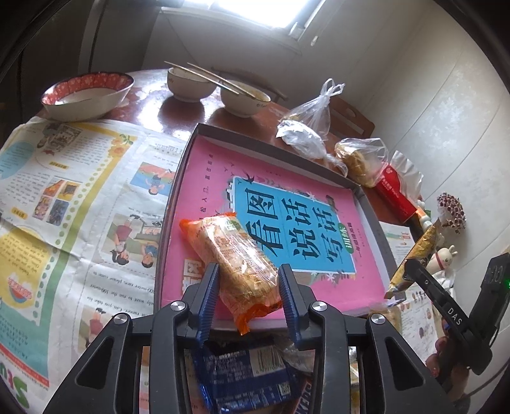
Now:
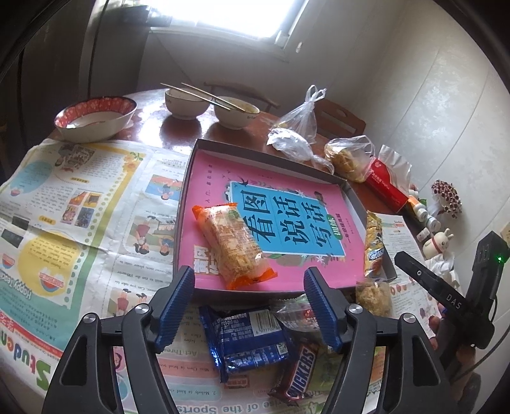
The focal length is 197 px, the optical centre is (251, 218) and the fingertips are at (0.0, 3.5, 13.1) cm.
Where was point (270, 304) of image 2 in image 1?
[276, 341]
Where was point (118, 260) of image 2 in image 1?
[91, 271]
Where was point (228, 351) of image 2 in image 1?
[222, 393]
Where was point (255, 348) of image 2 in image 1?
[254, 389]
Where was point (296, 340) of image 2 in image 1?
[299, 375]
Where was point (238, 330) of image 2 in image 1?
[235, 370]
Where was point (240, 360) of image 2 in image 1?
[235, 403]
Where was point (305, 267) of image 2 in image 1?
[314, 286]
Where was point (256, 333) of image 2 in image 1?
[256, 373]
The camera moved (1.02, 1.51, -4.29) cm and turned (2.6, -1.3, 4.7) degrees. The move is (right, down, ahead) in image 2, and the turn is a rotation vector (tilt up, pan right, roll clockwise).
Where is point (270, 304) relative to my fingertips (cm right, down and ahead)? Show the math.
In image 1: (276, 341)
Lens distortion: too large to triangulate
Estimated depth ~ 15.9 cm
Right of the camera ~ 1.7 cm
Down from the camera ~ 7.5 cm
From the fingertips = (right, down, depth) - fingertips = (1.7, 7.5, 15.9) - (0.0, 3.5, 13.1) = (1.7, 4.0, 2.8) cm
Between the fingers? no
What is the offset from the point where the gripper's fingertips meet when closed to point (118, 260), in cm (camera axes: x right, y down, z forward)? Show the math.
In image 1: (91, 271)
Lens distortion: too large to triangulate
Estimated depth ~ 15.5 cm
Right of the camera ~ -12.7 cm
Down from the camera ~ 4.1 cm
From the fingertips = (right, down, depth) - fingertips = (-12.7, 4.1, 15.5) - (0.0, 3.5, 13.1) = (-12.7, 0.6, 2.4) cm
Between the fingers? no
